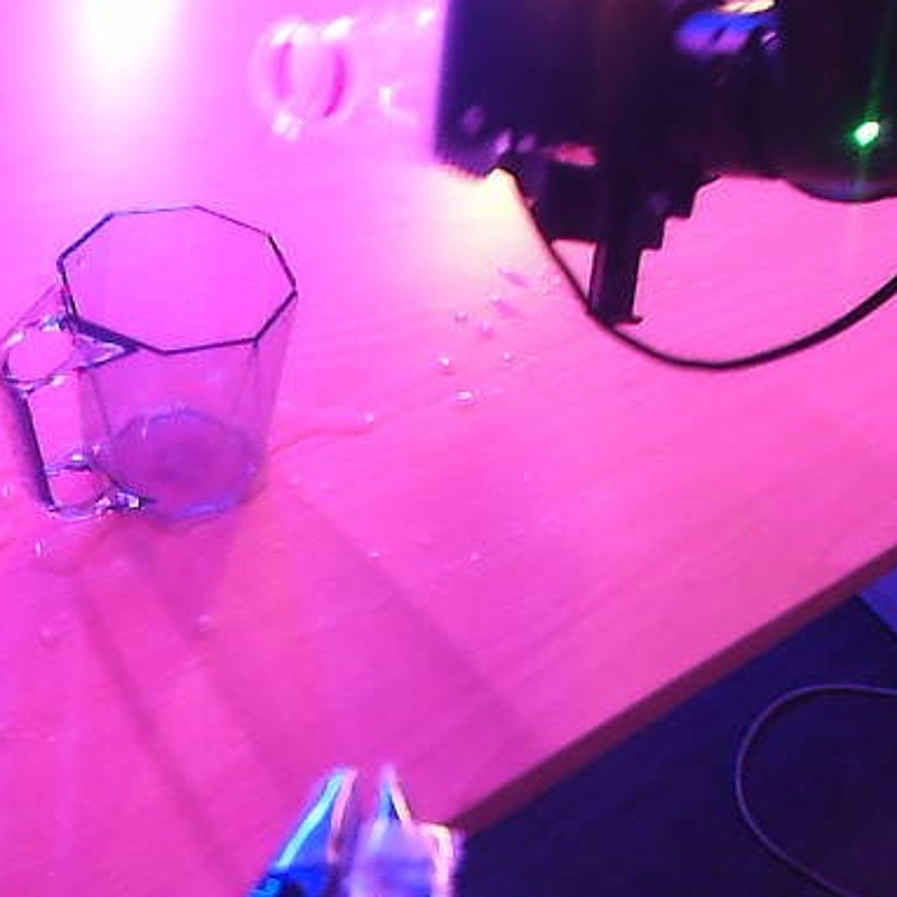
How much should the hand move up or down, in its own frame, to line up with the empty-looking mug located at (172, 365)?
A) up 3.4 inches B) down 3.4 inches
B
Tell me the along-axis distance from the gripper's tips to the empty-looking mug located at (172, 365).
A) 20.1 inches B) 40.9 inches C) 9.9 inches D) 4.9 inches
C
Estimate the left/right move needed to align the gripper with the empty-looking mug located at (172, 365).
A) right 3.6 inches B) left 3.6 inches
B
